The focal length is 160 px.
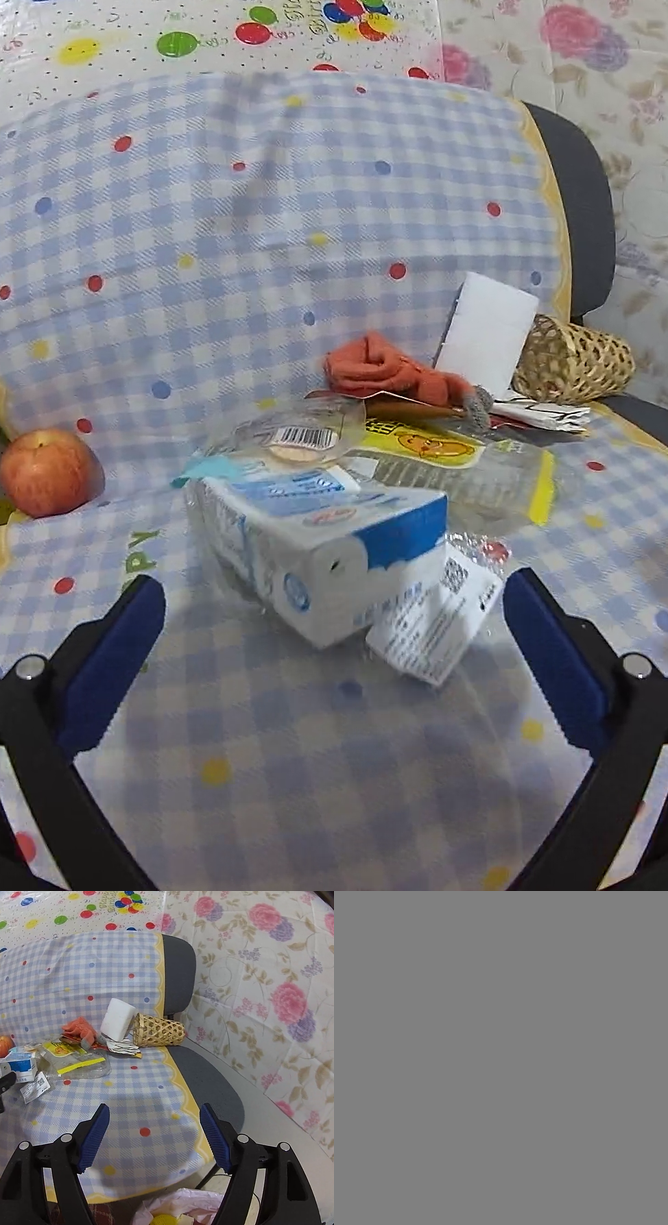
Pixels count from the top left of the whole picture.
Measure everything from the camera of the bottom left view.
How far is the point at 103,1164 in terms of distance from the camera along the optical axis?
158mm

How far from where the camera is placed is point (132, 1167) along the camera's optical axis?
0.546 feet

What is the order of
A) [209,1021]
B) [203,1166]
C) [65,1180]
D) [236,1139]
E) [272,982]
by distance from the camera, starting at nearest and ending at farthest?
[65,1180] < [236,1139] < [203,1166] < [272,982] < [209,1021]

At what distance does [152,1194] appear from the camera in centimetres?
26.2

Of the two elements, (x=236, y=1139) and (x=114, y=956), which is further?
(x=114, y=956)

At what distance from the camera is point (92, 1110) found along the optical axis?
222 millimetres

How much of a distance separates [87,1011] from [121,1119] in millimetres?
325

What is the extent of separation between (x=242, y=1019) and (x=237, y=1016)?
20mm

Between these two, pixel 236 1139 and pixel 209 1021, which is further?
pixel 209 1021

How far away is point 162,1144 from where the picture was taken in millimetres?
197

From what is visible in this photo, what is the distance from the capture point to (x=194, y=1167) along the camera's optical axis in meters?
0.19

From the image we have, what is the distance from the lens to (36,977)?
0.900 ft

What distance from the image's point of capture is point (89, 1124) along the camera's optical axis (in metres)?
0.08

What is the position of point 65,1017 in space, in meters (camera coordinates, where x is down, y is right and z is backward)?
(-0.121, -0.283, -0.373)

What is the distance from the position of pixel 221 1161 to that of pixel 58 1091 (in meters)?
0.28

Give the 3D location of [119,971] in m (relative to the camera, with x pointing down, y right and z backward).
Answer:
(-0.243, -0.128, -0.379)

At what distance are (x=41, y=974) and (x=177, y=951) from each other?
403 mm
